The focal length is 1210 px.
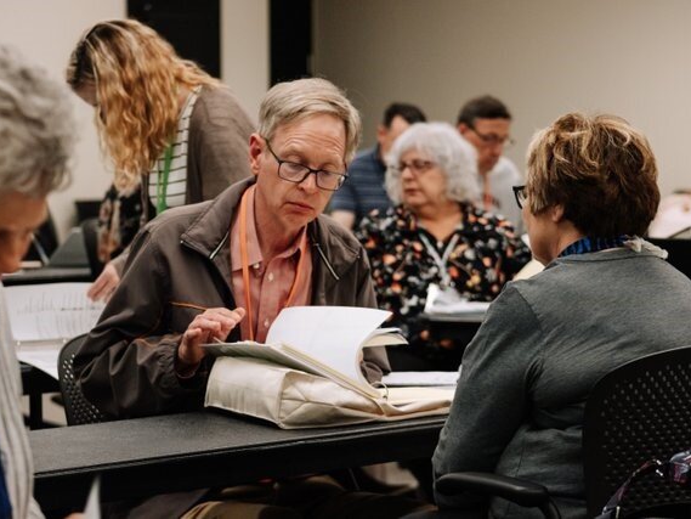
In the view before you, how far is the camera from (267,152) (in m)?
2.65

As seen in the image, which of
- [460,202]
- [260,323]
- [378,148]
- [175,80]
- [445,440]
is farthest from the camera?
[378,148]

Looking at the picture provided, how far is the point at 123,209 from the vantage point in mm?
3772

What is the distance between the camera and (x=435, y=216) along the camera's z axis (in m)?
4.59

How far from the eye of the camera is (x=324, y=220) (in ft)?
9.12

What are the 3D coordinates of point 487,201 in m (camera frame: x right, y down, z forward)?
(0.74, -0.30, 6.32)

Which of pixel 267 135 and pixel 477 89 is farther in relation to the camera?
pixel 477 89

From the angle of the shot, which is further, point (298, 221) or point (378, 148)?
point (378, 148)

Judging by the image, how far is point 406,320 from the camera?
14.4 feet

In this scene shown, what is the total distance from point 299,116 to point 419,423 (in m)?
0.73

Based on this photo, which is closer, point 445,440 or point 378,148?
point 445,440

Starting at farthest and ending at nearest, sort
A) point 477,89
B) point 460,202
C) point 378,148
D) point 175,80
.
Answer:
point 477,89
point 378,148
point 460,202
point 175,80

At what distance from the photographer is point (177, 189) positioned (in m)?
3.48

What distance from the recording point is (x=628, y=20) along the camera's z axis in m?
7.95

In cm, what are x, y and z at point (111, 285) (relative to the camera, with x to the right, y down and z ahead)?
(-62, 7, 321)

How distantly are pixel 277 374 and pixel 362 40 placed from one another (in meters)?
8.43

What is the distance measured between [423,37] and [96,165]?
2.97 meters

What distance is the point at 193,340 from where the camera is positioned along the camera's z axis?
2337 millimetres

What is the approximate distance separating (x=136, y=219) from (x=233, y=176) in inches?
19.1

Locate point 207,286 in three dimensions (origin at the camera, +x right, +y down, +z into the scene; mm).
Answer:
(-289, 56, 2528)

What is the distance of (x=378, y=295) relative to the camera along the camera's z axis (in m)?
4.43

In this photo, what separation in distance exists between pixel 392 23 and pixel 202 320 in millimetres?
8111

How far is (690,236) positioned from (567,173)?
1810mm
